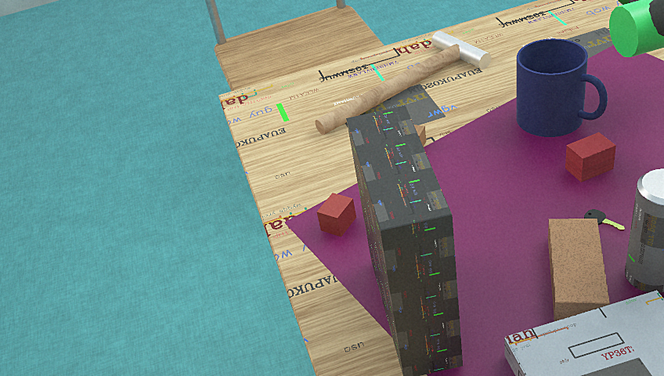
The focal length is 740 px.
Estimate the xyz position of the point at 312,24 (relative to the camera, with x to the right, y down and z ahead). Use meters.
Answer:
(-0.057, -0.485, 2.200)

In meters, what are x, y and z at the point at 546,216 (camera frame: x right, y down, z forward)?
(0.260, 0.035, 0.897)

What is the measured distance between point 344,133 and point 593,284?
0.449m

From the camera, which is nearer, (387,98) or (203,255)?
(387,98)

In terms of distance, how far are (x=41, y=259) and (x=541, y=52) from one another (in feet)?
5.856

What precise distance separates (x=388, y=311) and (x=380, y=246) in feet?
0.412

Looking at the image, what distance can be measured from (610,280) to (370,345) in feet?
0.889

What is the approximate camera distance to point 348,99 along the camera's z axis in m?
1.160

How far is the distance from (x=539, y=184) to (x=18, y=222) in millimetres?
1999

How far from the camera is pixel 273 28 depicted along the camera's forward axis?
7.285ft

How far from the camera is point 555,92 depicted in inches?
37.94

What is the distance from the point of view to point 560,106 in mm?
977

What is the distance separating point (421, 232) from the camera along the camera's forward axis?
62.7 centimetres

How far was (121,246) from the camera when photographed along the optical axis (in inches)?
89.79

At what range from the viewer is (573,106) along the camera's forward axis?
98.3 centimetres

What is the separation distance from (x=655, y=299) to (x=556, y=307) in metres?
0.096

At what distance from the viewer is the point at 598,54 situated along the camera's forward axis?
1.144 metres

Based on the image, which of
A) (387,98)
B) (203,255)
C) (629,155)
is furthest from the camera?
(203,255)

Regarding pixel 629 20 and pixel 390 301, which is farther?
pixel 629 20

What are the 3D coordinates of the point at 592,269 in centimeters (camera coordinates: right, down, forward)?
(27.5, 8.6, 78.3)

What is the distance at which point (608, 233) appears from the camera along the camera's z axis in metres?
0.861

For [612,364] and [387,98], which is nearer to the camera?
[612,364]

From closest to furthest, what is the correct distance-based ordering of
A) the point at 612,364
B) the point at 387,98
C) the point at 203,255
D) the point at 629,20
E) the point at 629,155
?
1. the point at 612,364
2. the point at 629,20
3. the point at 629,155
4. the point at 387,98
5. the point at 203,255
